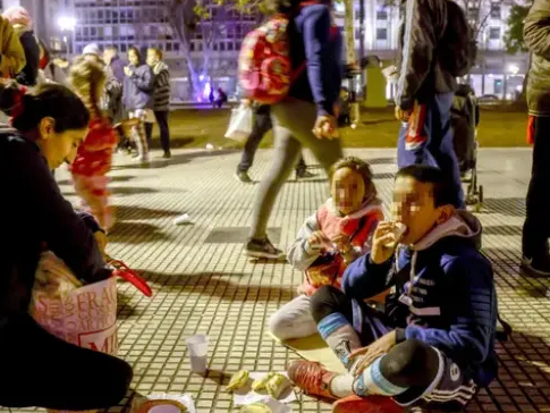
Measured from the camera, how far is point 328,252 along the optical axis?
13.6 ft

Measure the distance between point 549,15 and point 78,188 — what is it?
3170 mm

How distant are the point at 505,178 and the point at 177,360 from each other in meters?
6.91

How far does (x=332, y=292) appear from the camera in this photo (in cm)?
349

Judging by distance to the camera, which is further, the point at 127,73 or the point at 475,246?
the point at 127,73

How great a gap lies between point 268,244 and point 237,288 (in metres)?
0.74

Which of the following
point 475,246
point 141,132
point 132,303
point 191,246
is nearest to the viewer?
point 475,246

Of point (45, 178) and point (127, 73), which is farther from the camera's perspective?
point (127, 73)

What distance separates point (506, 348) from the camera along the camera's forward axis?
3712mm

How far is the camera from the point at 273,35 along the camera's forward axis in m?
5.08

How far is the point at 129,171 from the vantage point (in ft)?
36.3

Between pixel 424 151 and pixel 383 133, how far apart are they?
12572mm

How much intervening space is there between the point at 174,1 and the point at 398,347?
259 ft

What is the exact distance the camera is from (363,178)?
412 centimetres

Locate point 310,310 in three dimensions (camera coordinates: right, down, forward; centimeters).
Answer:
(17, 50, 361)

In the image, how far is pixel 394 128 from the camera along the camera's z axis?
60.9 ft

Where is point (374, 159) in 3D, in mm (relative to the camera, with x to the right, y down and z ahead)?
(1595, -755, 12012)

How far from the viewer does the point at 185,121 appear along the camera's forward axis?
24.3m

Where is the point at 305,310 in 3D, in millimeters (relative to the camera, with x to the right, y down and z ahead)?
(153, 519, 3763)

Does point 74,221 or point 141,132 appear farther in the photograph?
point 141,132

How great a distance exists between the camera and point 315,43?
490 cm

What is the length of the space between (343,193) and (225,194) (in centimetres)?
464

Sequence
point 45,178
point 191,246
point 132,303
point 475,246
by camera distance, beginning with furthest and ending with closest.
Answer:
point 191,246 > point 132,303 > point 475,246 > point 45,178
